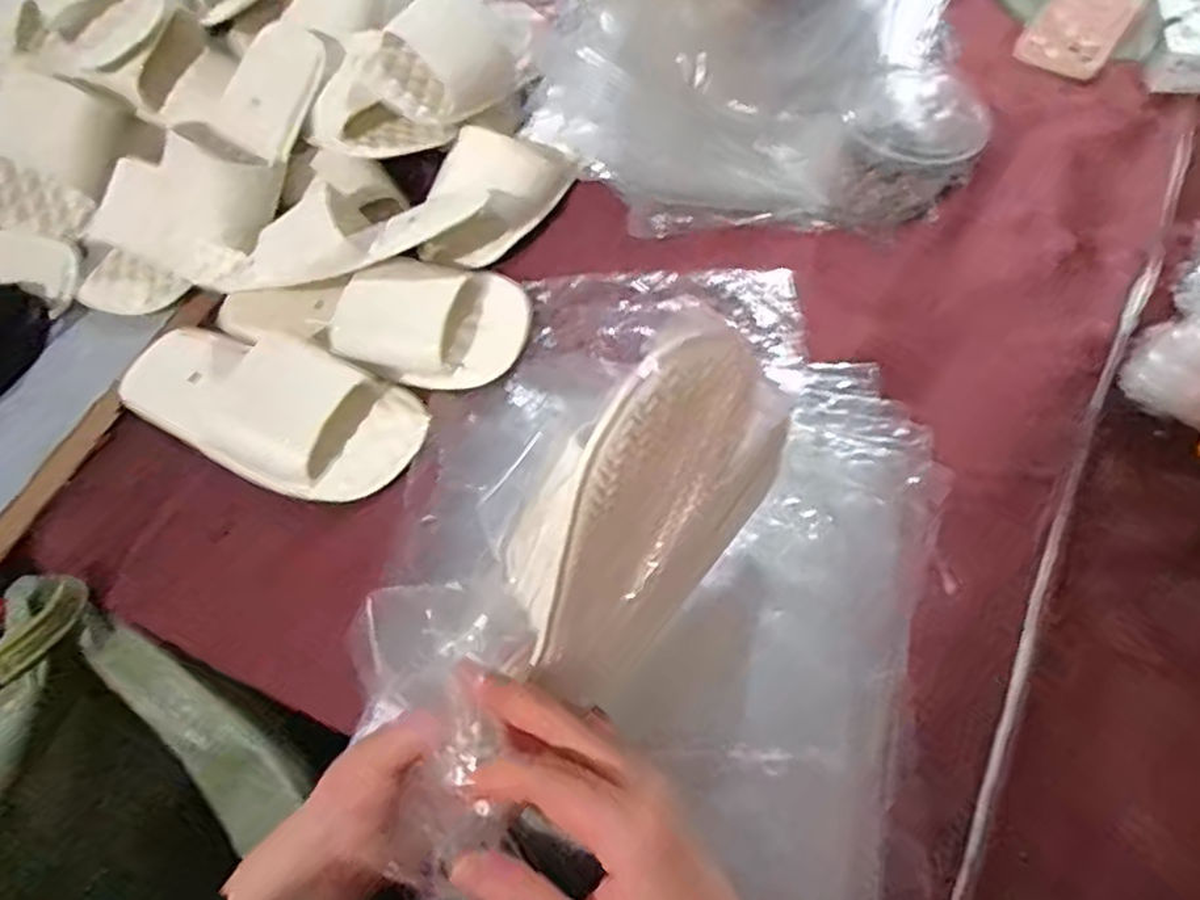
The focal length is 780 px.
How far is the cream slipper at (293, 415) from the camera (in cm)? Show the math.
Edge pixels: (145, 349), (401, 472)
Physical size across the line of sight ≈ 22.3 cm
Apparent size = √((401 - 145)² + (472 - 349)²) = 284 px
Depth = focal length · physical size / apparent size = 780 · 22.3 / 284 = 61.2 cm
